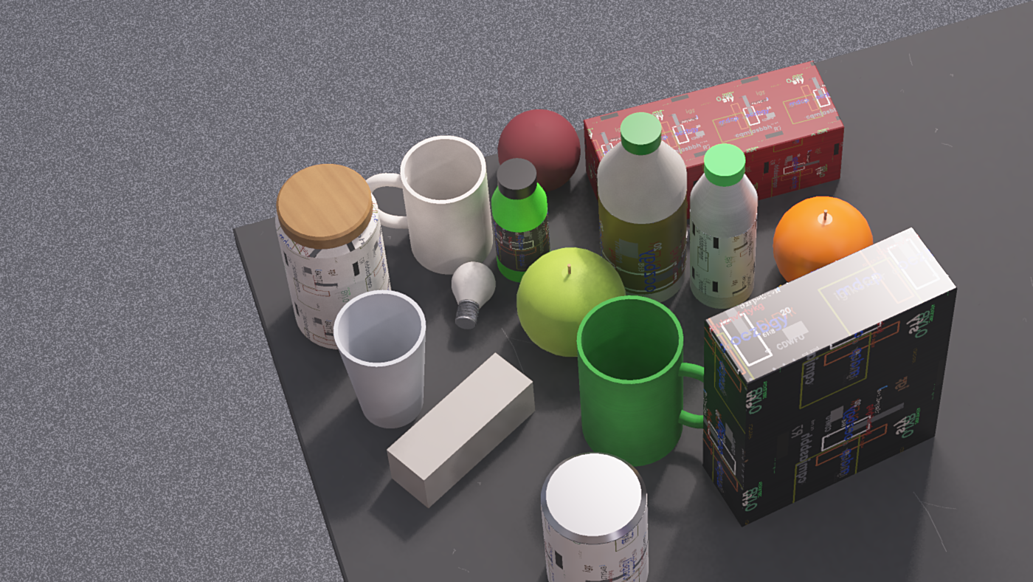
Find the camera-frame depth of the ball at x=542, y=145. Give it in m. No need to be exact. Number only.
2.0
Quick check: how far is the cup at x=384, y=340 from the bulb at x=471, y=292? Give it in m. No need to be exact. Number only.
0.1
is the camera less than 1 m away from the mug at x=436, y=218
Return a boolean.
false
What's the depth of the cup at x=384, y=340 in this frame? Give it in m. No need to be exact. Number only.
1.9
